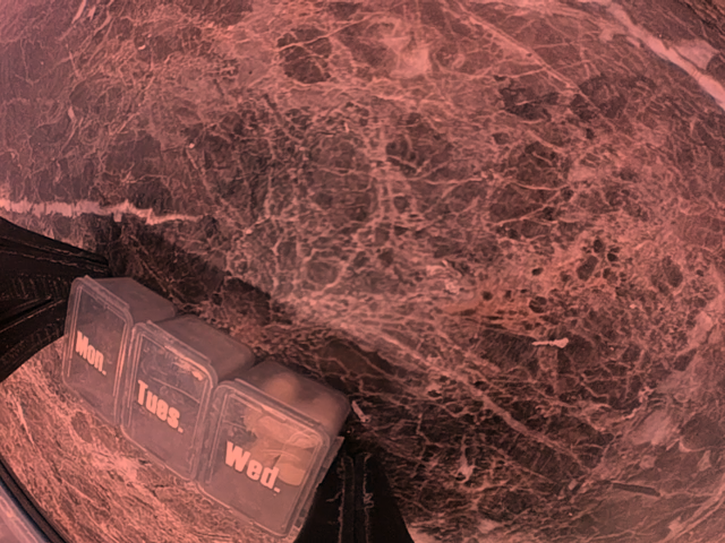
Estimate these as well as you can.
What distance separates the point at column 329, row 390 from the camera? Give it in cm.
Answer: From the look of it, the point at column 329, row 390 is 9.4 centimeters from the camera.
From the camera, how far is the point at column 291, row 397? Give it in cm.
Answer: Measured from the camera, the point at column 291, row 397 is 8.3 centimeters away.
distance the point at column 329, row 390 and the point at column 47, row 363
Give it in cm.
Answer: In the real scene, the point at column 329, row 390 and the point at column 47, row 363 are separated by 14.7 centimeters, point to point.
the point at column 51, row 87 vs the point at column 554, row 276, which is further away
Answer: Checking the point at column 51, row 87 against the point at column 554, row 276, the farther from the camera turns out to be the point at column 51, row 87.
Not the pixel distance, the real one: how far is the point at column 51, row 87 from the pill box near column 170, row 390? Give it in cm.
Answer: distance from the point at column 51, row 87 to the pill box near column 170, row 390 is roughly 15.3 centimeters
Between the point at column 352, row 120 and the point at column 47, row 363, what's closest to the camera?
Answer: Depth-wise, of the point at column 352, row 120 and the point at column 47, row 363, the nearer is the point at column 352, row 120.
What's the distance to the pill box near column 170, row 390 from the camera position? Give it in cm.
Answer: The depth of the pill box near column 170, row 390 is 8.4 centimeters.
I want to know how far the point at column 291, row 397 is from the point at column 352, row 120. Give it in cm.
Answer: The vector from the point at column 291, row 397 to the point at column 352, row 120 has a length of 6.6 centimeters.
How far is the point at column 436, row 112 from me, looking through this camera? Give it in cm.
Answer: Relative to the camera, the point at column 436, row 112 sits at a depth of 8.2 centimeters.
